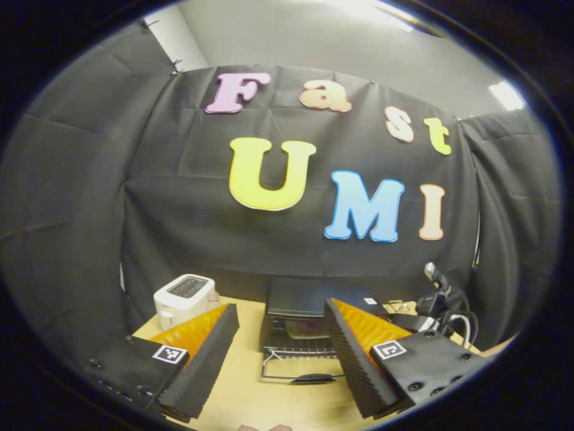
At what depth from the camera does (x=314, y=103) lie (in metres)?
0.783

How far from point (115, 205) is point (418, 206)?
4.574 feet

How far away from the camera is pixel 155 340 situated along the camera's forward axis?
66mm

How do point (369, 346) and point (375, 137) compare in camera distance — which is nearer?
point (369, 346)

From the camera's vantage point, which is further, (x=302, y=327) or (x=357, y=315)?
(x=302, y=327)

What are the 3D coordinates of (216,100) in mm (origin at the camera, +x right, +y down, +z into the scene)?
(-346, -674, 765)

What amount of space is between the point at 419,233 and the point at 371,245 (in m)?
0.299

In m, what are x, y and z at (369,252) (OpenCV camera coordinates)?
(0.365, 0.183, 0.770)

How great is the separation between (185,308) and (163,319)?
103 millimetres

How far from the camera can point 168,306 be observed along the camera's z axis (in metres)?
0.382

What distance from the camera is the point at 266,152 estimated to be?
0.771m

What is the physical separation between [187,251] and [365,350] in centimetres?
81.4

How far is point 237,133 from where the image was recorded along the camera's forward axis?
75.8cm

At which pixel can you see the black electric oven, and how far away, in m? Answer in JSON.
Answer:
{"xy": [310, 297], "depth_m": 0.509}

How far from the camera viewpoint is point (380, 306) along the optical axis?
0.456 m

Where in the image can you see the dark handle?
[313,378]

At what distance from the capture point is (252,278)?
750mm

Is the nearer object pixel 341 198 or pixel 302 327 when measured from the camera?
pixel 302 327

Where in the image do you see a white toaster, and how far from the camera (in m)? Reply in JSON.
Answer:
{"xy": [183, 297], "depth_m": 0.433}

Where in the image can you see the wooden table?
(250, 394)

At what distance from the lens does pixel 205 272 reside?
2.425ft
